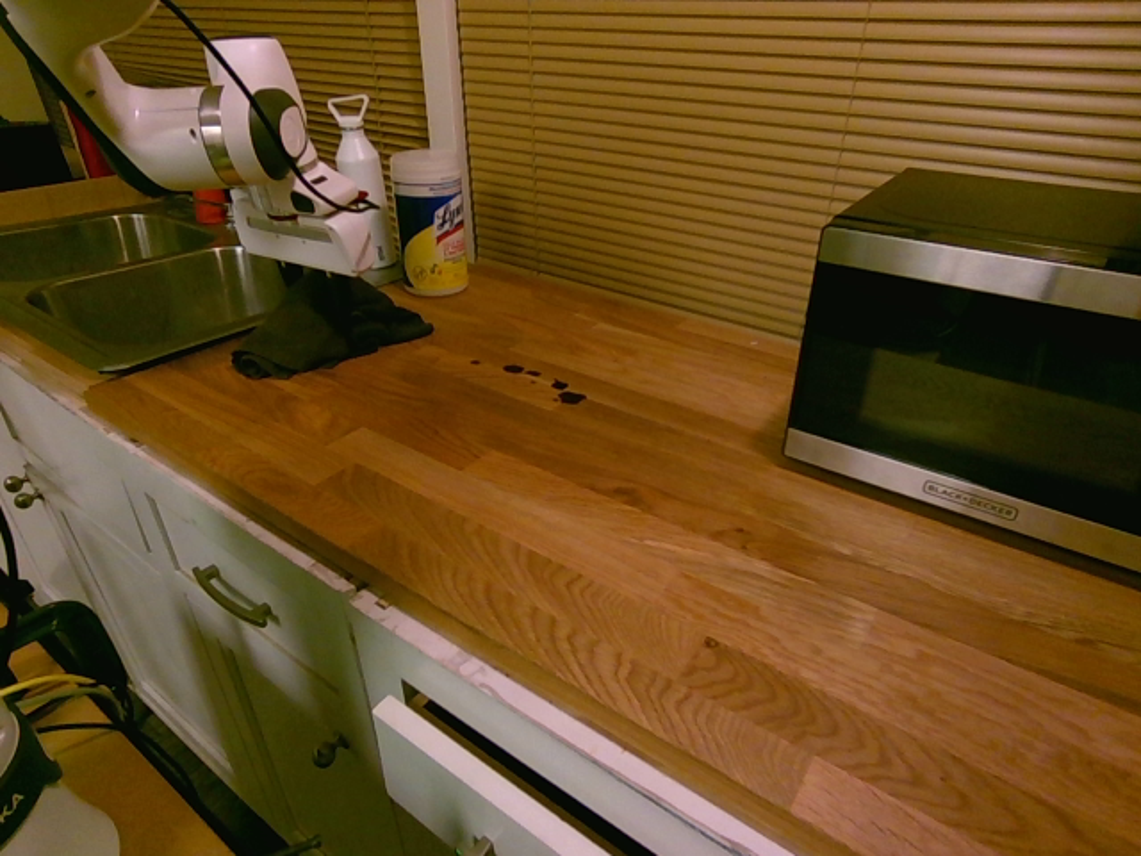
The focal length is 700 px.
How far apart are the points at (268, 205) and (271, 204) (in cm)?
0.7
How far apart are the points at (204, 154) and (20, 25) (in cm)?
17.0
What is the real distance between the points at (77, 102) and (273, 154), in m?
0.157
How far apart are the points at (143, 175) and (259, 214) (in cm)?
17.7
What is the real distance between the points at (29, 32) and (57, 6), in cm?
6.6
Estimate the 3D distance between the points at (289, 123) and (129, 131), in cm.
14.2
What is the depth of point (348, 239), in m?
0.808
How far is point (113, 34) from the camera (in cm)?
51.3
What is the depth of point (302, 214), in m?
0.807
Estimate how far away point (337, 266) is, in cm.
84.3
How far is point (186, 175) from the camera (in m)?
0.691
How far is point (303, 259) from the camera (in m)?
0.866
